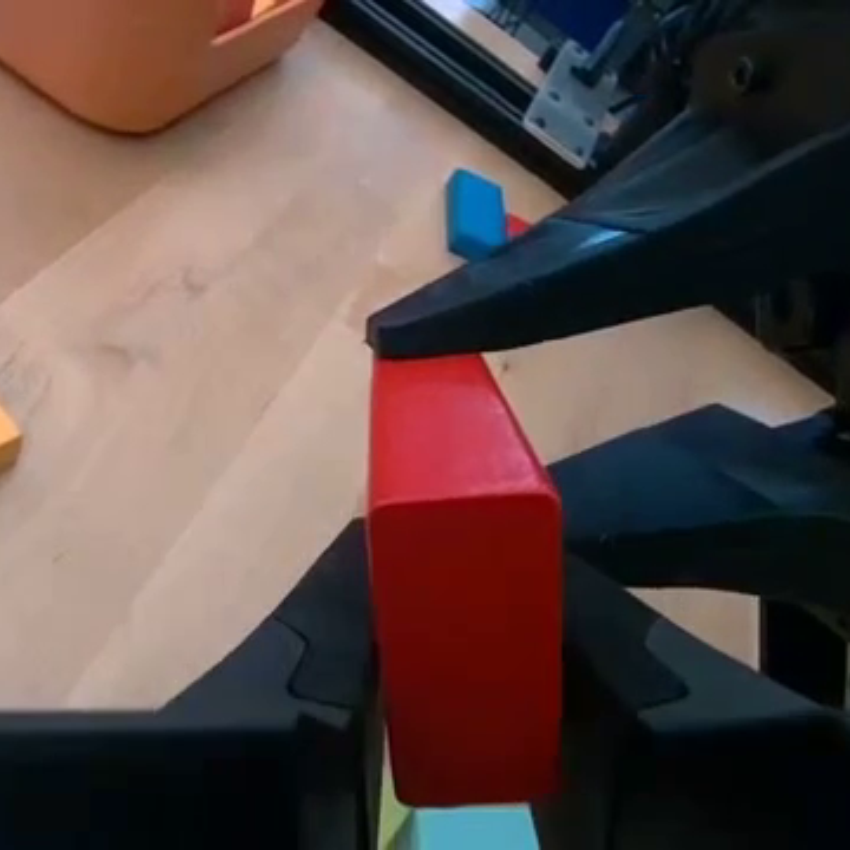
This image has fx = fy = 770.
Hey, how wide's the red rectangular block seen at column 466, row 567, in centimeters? 1.6
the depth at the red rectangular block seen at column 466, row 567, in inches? 2.5
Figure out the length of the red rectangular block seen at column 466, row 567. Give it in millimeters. 52
